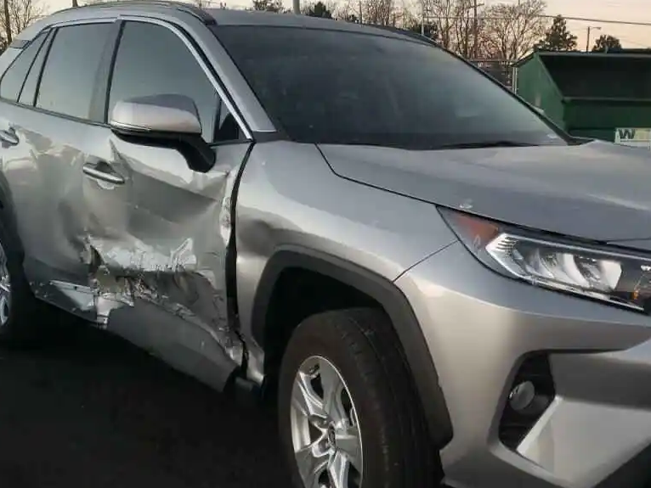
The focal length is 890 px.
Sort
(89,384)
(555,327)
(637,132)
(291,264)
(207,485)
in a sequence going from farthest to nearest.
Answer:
(637,132)
(89,384)
(207,485)
(291,264)
(555,327)

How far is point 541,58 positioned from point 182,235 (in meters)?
7.02

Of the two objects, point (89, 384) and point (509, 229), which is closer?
point (509, 229)

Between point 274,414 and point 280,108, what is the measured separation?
5.02ft

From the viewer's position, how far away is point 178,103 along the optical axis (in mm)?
3285

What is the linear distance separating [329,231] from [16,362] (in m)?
2.87

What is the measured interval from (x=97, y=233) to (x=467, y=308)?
2163mm

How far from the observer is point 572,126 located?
8423 mm

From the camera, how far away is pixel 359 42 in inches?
156

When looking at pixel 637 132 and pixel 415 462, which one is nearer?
pixel 415 462

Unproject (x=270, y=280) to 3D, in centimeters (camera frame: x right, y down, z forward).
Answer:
(-18, 12, 293)

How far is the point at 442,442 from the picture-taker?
2.40 m

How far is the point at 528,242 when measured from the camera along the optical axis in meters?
2.33

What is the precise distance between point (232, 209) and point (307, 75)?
2.38 ft

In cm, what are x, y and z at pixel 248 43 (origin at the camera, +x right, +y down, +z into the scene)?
(-30, -79, 359)

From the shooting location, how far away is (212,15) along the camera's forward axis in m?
3.78

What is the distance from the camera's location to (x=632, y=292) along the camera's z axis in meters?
2.27

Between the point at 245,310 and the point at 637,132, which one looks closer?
the point at 245,310

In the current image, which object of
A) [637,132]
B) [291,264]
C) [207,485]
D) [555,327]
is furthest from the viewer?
[637,132]

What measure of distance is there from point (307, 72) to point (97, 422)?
6.05 feet

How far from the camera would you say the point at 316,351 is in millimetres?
2746

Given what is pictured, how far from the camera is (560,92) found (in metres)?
8.81

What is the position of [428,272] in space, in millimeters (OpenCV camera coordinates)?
(279, 78, 2387)
